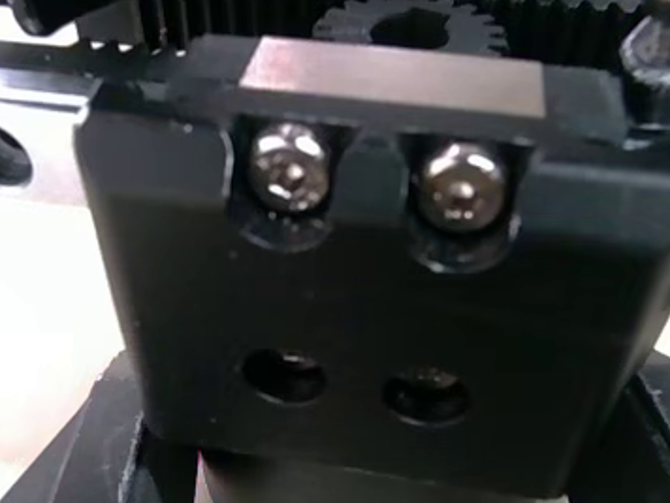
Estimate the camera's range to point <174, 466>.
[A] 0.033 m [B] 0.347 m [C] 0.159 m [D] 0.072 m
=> [D]
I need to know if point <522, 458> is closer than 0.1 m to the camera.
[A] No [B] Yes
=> [B]
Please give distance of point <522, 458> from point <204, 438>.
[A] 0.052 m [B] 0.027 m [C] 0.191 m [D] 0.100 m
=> [B]
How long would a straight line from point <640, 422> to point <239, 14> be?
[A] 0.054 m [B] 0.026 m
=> [A]
